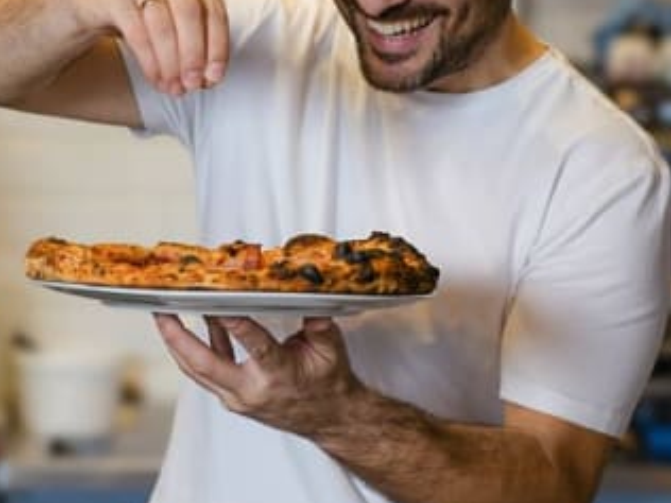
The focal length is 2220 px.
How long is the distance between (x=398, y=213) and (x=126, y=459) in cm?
219

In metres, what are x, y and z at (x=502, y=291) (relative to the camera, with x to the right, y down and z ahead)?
(0.16, 0.04, 2.13)

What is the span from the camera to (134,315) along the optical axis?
15.6 feet

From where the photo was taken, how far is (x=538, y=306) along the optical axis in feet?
6.85

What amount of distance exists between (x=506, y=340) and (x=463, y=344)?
0.06m

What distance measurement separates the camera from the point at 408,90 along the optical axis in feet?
6.84

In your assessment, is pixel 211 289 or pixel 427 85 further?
pixel 427 85

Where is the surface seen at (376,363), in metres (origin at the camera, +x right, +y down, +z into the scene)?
(0.04, 0.11, 2.14)

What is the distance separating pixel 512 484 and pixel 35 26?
62 centimetres

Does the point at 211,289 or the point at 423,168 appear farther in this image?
the point at 423,168

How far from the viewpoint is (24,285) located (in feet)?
15.7

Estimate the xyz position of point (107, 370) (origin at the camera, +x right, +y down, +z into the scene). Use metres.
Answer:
(-0.44, 0.23, 4.30)

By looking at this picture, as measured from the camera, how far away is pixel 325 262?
5.88 ft

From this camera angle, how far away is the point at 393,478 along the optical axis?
189 cm

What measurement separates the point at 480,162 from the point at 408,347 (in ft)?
0.63

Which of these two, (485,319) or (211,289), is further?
(485,319)

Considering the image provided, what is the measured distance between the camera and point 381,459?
6.13 feet

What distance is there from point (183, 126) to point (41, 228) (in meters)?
2.58

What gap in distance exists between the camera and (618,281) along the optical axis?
2088mm

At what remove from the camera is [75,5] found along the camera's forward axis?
2.03m

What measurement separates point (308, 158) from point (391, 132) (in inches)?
3.3
